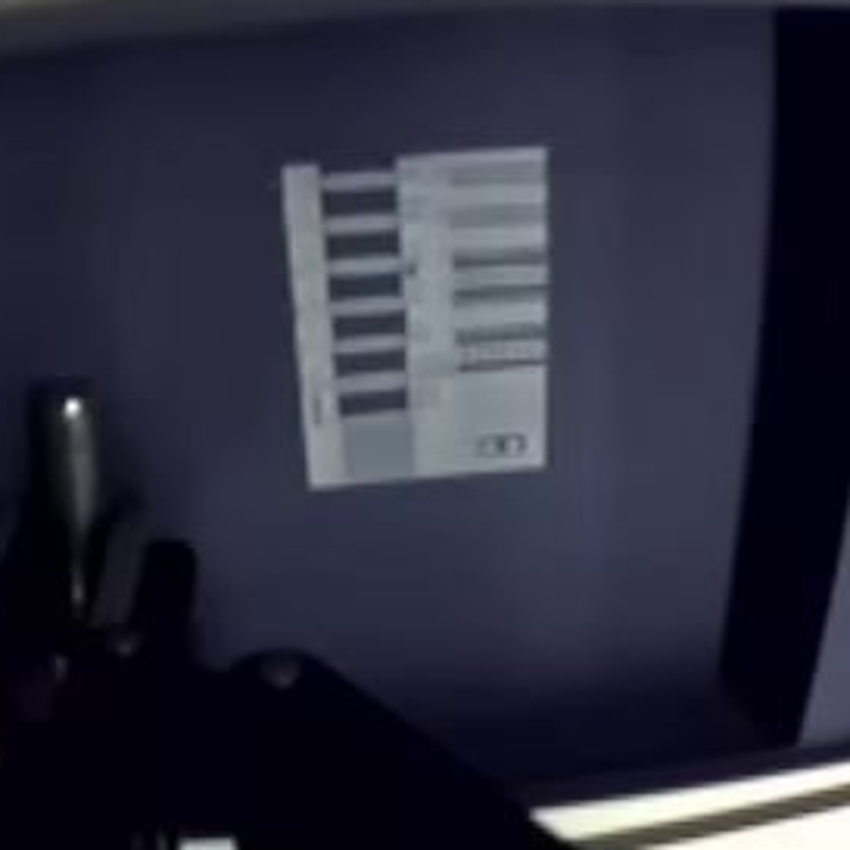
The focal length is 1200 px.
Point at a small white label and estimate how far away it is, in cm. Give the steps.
Position in the image: (425, 235)
Edge pixels: (292, 327), (547, 306)
Span in pixels = √((547 − 292)² + (327 − 306)²) = 256 px
True span ≈ 3.6 cm
Distance from the camera = focal length × true span ÷ span in pixels = 1200 × 3.6 ÷ 256 = 16.9 cm
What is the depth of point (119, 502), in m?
0.181
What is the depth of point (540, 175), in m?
0.156
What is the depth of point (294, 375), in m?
0.171
